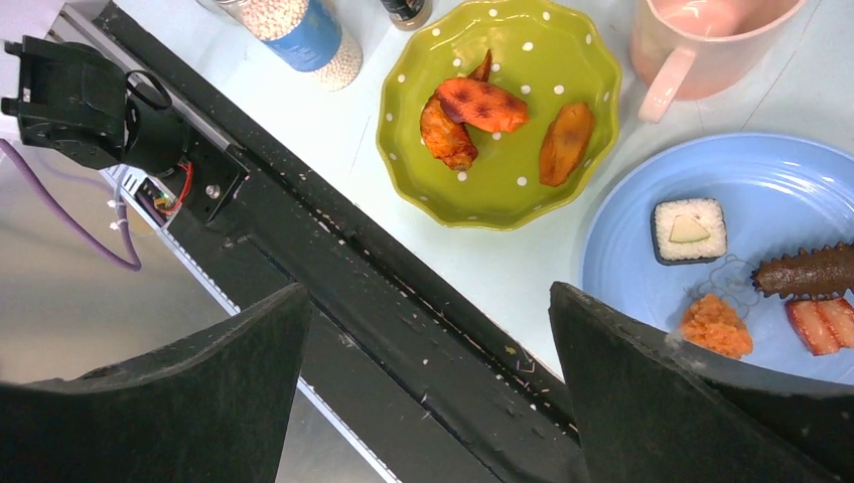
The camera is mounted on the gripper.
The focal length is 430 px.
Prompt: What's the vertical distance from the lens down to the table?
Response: The camera is 344 mm above the table.

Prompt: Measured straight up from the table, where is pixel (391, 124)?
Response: Relative to the table, the height of pixel (391, 124) is 16 mm.

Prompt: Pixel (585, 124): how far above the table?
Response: Pixel (585, 124) is 22 mm above the table.

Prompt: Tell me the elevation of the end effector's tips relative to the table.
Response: The fingertips are 202 mm off the table.

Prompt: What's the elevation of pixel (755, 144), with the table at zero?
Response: Measured up from the table, pixel (755, 144) is at 23 mm.

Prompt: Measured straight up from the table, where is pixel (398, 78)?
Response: Measured up from the table, pixel (398, 78) is at 20 mm.

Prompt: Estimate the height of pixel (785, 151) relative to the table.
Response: Pixel (785, 151) is 21 mm above the table.

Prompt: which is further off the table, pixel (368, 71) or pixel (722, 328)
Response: The one that's higher is pixel (722, 328).

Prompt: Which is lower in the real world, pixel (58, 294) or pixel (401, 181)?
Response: The one that's lower is pixel (58, 294).

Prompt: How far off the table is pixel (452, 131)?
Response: Measured up from the table, pixel (452, 131) is at 30 mm.

